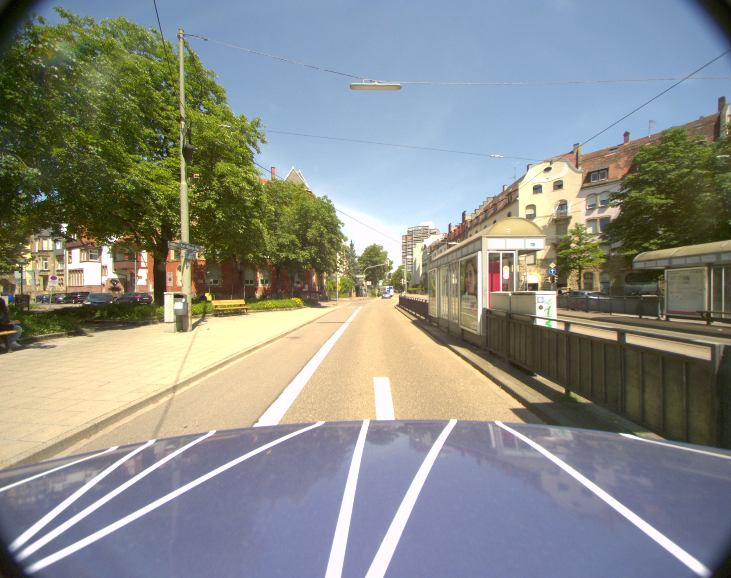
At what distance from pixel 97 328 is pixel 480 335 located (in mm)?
13844

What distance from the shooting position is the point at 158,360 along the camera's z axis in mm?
5772

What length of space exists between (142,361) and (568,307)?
20.2m

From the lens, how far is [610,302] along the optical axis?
13.1 meters

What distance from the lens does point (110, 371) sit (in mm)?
5006

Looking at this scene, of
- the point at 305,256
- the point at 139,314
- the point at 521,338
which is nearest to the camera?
the point at 521,338

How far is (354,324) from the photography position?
41.1ft

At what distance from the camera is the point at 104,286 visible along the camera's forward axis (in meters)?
42.3

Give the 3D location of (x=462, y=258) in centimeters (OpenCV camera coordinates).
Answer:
(254, -88, 678)

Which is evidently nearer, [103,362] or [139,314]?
[103,362]

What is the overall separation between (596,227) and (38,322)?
161 feet

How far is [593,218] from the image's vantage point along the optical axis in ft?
111

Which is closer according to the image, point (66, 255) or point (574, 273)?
point (574, 273)

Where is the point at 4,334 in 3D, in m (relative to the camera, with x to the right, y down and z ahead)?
(-7.65, 0.89, 5.41)

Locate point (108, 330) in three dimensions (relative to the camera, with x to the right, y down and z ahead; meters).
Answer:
(-9.82, 1.45, 9.74)

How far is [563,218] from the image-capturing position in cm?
3563

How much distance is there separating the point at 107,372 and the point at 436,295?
29.4 feet

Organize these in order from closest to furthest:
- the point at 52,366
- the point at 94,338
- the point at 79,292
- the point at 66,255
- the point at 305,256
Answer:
1. the point at 52,366
2. the point at 94,338
3. the point at 305,256
4. the point at 79,292
5. the point at 66,255

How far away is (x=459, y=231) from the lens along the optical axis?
66.6m

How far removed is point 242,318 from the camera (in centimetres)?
1381

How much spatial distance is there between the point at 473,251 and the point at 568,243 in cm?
3932

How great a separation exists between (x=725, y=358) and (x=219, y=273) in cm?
3804

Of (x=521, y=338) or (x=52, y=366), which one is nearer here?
(x=521, y=338)
